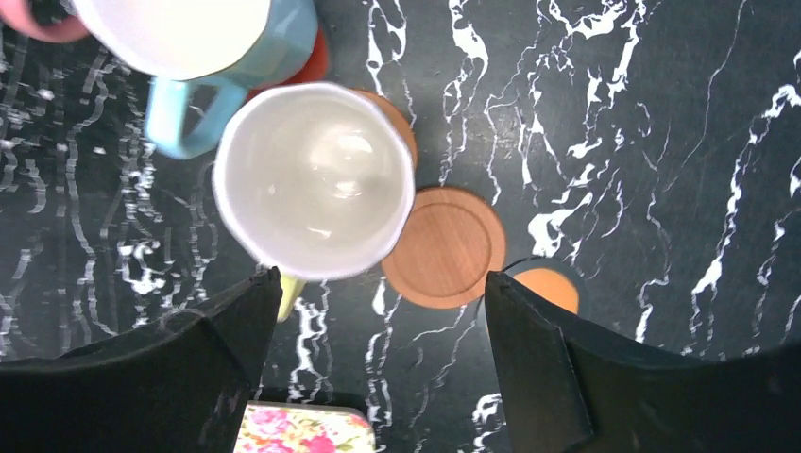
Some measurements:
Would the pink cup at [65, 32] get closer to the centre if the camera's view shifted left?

Yes.

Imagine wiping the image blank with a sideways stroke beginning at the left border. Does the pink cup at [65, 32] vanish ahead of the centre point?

Yes.

